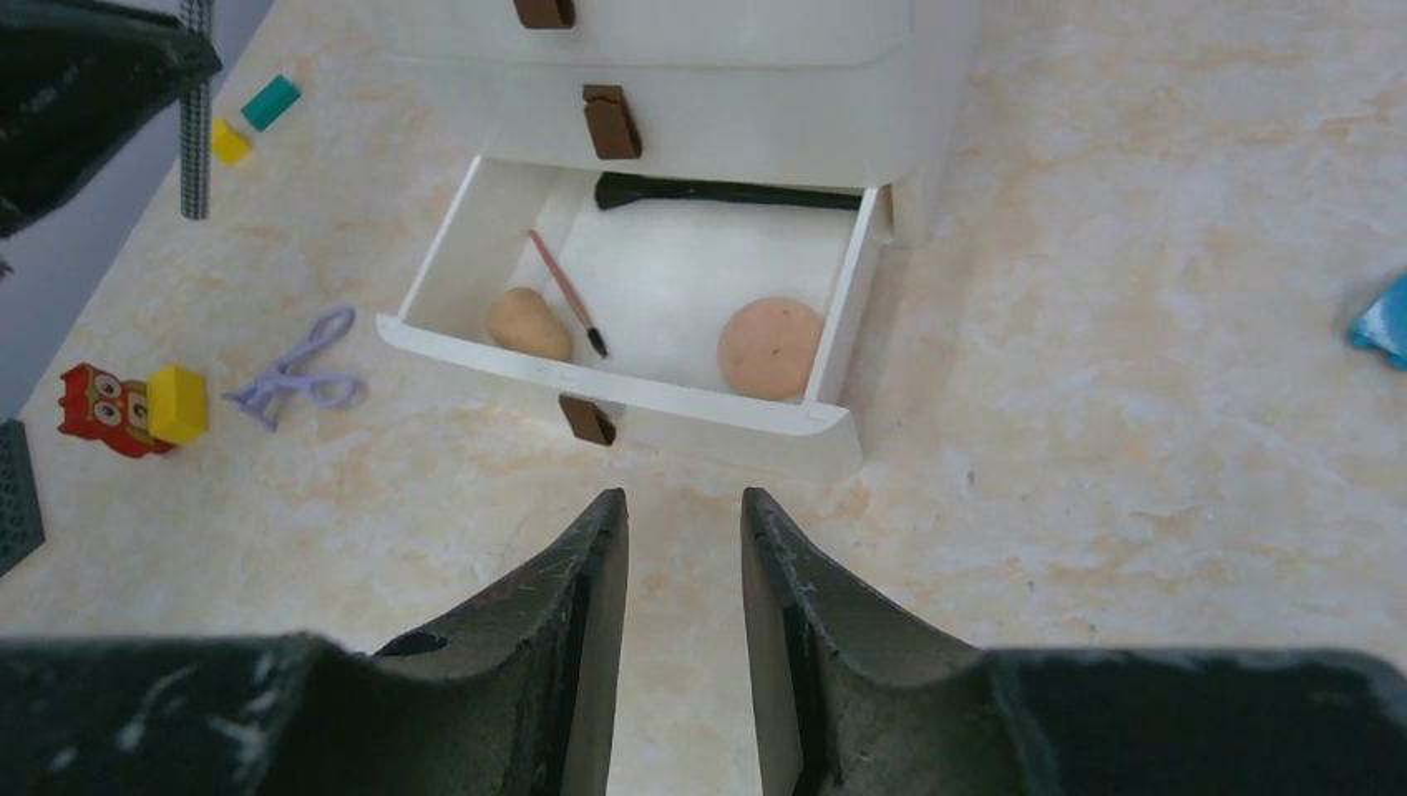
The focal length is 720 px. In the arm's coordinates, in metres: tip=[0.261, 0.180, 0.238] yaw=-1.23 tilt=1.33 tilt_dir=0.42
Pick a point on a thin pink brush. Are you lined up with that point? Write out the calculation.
Thin pink brush: at (555, 269)
Where the gripper would land, going straight down: (831, 641)
Gap right in the image ≈ -0.155 m
Gap up in the image ≈ 0.231 m
Image right, in the arm's axes = (cos(yaw), sin(yaw)) = (cos(-1.23), sin(-1.23)) = (0.334, -0.942)
Image up, in the arm's axes = (-sin(yaw), cos(yaw)) = (0.942, 0.334)
Move = gap right * image right + gap up * image up = -0.155 * (0.334, -0.942) + 0.231 * (0.942, 0.334) = (0.166, 0.223) m
Goal = tip + move = (0.261, 0.180) + (0.166, 0.223) = (0.427, 0.403) m
Distance to move = sqrt(0.166^2 + 0.223^2) = 0.278 m
Lined up (within 0.02 m)? 0.278 >= 0.02, so no
